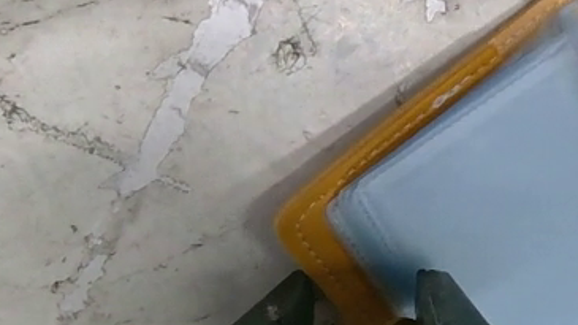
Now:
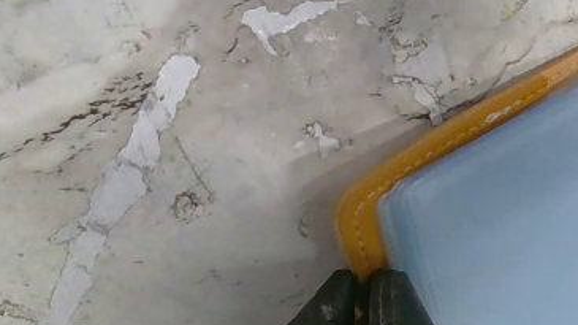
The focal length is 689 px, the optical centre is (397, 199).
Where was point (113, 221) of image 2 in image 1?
[213, 61]
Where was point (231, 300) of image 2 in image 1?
[320, 167]
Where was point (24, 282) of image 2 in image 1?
[117, 119]
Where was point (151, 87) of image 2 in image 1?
out of view
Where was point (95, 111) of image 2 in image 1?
out of view
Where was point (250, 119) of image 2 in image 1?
out of view
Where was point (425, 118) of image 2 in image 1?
out of view
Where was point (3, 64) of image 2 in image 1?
out of view
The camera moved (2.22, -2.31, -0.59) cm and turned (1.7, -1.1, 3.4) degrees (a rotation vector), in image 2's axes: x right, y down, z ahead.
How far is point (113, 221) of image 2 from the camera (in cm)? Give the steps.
Match in image 1: (213, 61)
Lens distortion: small
Corrected for the turn = (213, 61) rotated by (-1.7, 1.1, -3.4) degrees = (221, 93)
Shift in y = 93 − 221 = -128 px
Pixels from centre = 93 − 199 = -106 px
Depth = (focal length × move down − pixels from centre × move ahead) ÷ shift = (689 × (-2.31) − (-106) × (-0.59)) ÷ (-128) = (-1591.59 − 62.54) ÷ (-128) = -1654.13 ÷ (-128) = 12.9 cm
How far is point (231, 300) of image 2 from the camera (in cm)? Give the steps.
Match in image 1: (320, 167)
Lens distortion: small
Corrected for the turn = (320, 167) rotated by (-1.7, 1.1, -3.4) degrees = (332, 192)
Shift in y = 192 − 300 = -108 px
Pixels from centre = 192 − 199 = -7 px
Depth = (focal length × move down − pixels from centre × move ahead) ÷ shift = (689 × (-2.31) − (-7) × (-0.59)) ÷ (-108) = (-1591.59 − 4.13) ÷ (-108) = -1595.72 ÷ (-108) = 14.8 cm
